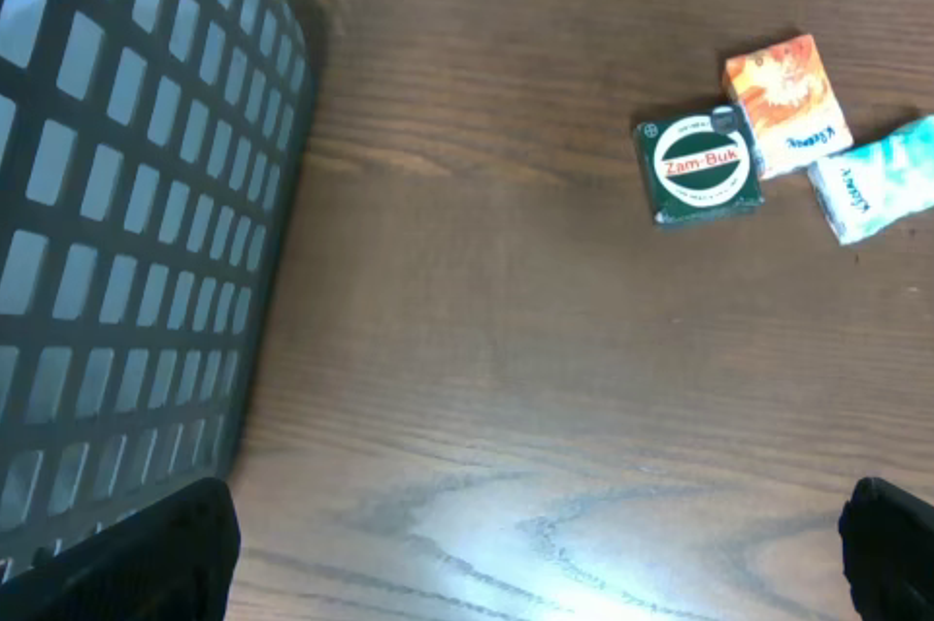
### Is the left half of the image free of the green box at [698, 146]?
yes

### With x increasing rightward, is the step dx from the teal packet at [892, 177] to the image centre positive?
no

